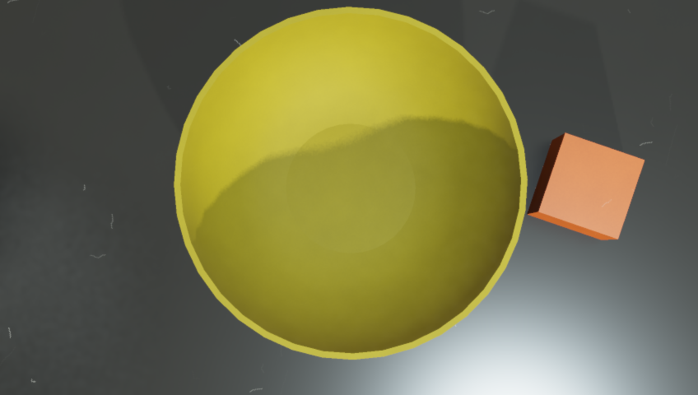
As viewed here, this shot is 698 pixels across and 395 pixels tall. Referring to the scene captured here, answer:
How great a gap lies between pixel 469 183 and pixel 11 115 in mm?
243

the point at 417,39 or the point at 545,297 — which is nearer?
the point at 417,39

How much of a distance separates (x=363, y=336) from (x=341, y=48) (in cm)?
14.5

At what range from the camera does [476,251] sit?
0.627 m

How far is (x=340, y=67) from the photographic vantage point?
25.37 inches

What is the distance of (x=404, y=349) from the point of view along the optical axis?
1.958 ft

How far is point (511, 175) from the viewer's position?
2.010ft

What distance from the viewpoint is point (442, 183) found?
654mm

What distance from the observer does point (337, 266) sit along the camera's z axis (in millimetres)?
654

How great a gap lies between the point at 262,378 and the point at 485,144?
168 millimetres

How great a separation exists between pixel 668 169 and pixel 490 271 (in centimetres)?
12.6

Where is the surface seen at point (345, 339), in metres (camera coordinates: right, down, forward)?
(-0.002, 0.069, 0.615)

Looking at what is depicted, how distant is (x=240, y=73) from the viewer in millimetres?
619

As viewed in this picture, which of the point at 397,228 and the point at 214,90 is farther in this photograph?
the point at 397,228

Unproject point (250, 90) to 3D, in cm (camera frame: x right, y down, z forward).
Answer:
(-5.0, -5.4, 63.3)

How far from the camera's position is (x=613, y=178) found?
0.620 m
